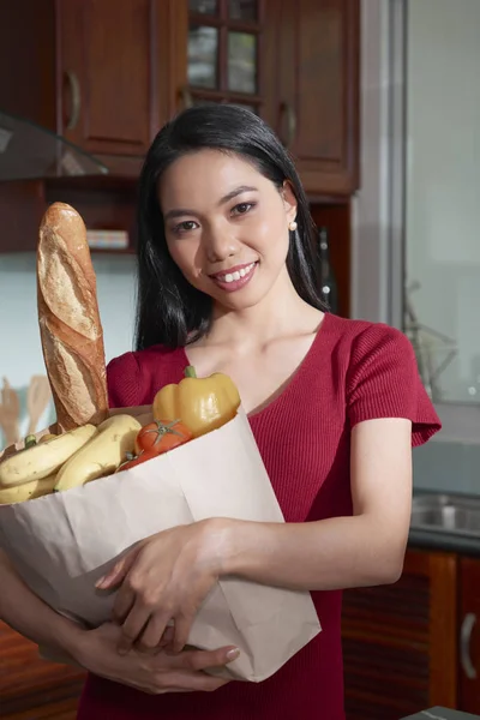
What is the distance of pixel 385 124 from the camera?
10.7 feet

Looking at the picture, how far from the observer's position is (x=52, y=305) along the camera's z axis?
45.6 inches

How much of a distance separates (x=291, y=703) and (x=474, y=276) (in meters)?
2.07

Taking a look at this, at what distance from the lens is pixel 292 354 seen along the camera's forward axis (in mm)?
1336

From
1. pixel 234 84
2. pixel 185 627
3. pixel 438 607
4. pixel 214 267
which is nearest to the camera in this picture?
pixel 185 627

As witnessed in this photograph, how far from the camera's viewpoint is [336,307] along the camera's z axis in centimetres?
331

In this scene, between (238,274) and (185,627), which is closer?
(185,627)

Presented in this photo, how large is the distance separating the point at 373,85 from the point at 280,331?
6.89 ft

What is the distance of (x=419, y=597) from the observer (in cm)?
239

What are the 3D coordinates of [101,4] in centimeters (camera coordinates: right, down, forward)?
(-33, -85, 254)

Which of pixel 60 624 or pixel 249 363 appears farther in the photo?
pixel 249 363

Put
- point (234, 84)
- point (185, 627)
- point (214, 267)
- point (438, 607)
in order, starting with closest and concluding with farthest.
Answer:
point (185, 627) < point (214, 267) < point (438, 607) < point (234, 84)

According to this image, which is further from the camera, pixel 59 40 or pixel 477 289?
pixel 477 289

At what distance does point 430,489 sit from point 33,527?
2199 millimetres

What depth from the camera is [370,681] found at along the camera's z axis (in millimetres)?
2439

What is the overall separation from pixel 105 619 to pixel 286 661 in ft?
0.71

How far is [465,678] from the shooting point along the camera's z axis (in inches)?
90.8

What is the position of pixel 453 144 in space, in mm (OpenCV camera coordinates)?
(631, -638, 3145)

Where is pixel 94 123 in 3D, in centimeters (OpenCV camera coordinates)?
(-35, -57, 254)

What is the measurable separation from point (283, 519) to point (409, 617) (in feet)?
4.47

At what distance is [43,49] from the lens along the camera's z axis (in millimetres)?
2475

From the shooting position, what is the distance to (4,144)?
234cm

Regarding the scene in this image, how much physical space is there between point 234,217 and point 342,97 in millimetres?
2067
